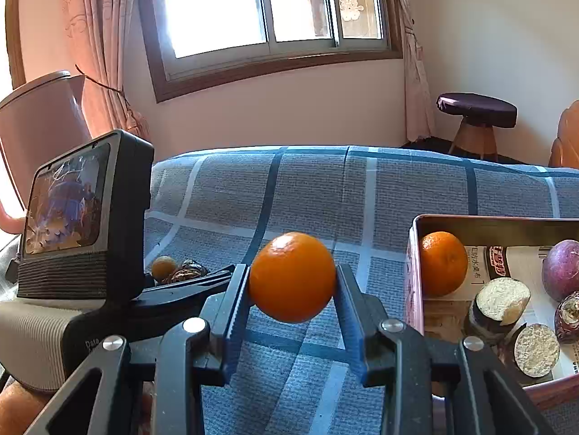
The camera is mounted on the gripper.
Input: Suppose the stool located at 484,113 gets flicked horizontally so it crosses the whole picture before leaving. Does it go right or left?
A) left
B) right
Output: A
Input: Compared with the stool located at 484,113, does the small orange fruit located at 293,271 have more room between it and the photo's top edge?
A) yes
B) no
Output: A
Input: If the camera were centred on the small orange fruit located at 293,271 and should pan to centre the stool located at 484,113, which pan direction would be an error, right or left?
A) left
B) right
Output: A
Input: If the gripper traveled in a straight line from the camera to each object, which trip would be shorter, the stool located at 484,113 or the small orange fruit located at 293,271?
A) the small orange fruit
B) the stool
Output: A
